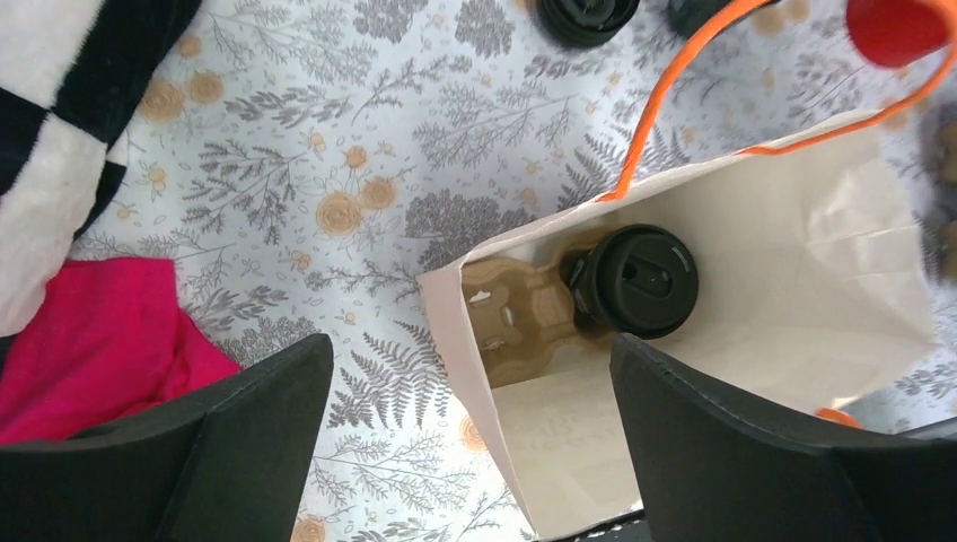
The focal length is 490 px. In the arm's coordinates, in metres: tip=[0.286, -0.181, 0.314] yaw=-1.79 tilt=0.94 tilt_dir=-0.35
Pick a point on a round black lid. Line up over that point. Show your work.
Round black lid: at (646, 277)
Going straight down, the gripper lands at: (420, 314)
Error right in the picture ≈ 0.158 m
Error up in the picture ≈ 0.029 m
Picture right, in the arm's axes = (cos(yaw), sin(yaw)) = (cos(-1.79), sin(-1.79)) = (-0.217, -0.976)
Picture up, in the arm's axes = (-sin(yaw), cos(yaw)) = (0.976, -0.217)
Move = error right × picture right + error up × picture up = 0.158 × (-0.217, -0.976) + 0.029 × (0.976, -0.217) = (-0.006, -0.161) m
New position = tip + move = (0.286, -0.181) + (-0.006, -0.161) = (0.280, -0.342) m
Length of the move = √((-0.006)² + (-0.161)²) = 0.161 m
Lined up before moving (within 0.02 m)? 0.161 ≥ 0.02, so no
